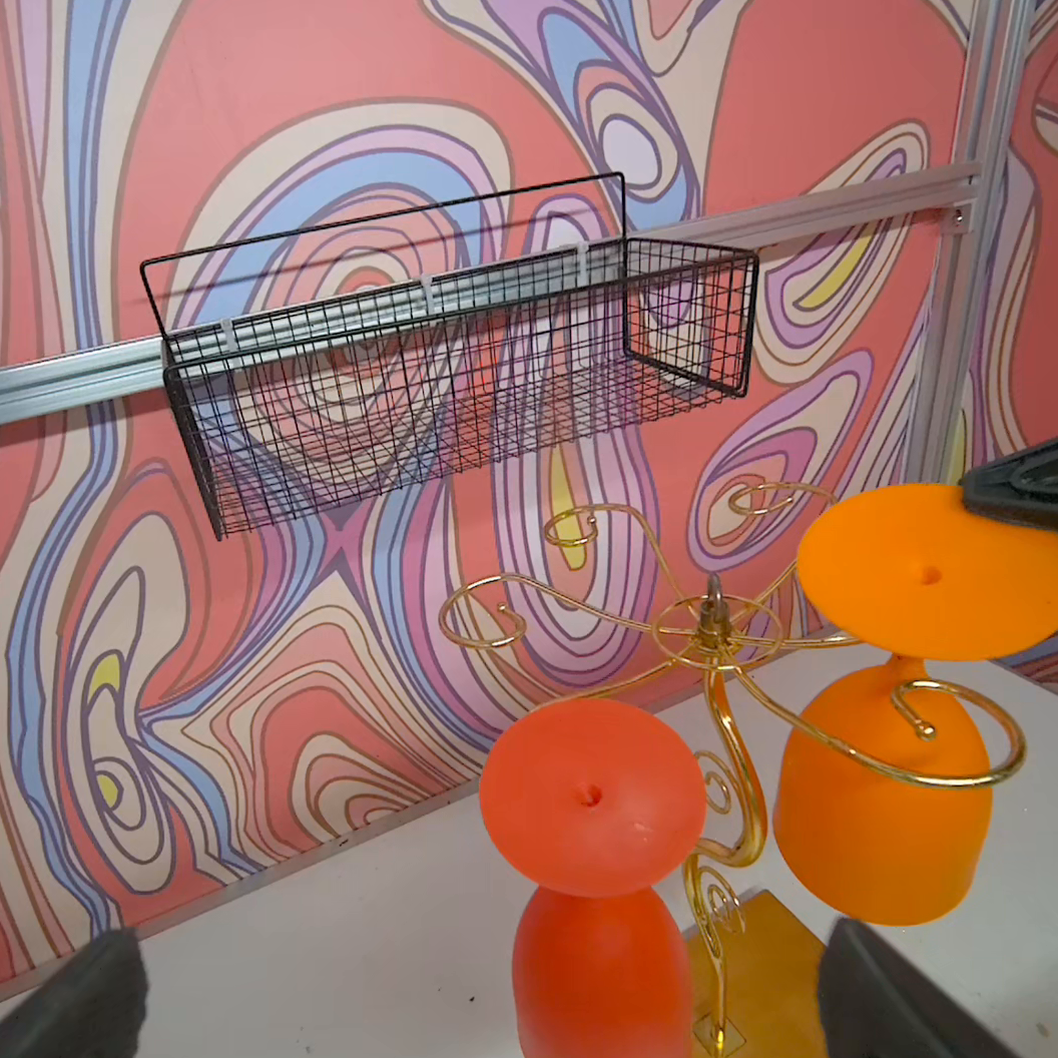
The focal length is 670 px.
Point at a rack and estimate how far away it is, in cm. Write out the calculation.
Position in the image: (369, 391)
Edge pixels: (450, 271), (492, 462)
Size in pixels = √((492 − 450)² + (462 − 271)²) = 196 px
True size ≈ 16.7 cm
Distance = focal length × true size ÷ size in pixels = 670 × 16.7 ÷ 196 = 57.1 cm
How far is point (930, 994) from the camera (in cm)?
7.5
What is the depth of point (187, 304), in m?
0.493
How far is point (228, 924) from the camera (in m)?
0.614
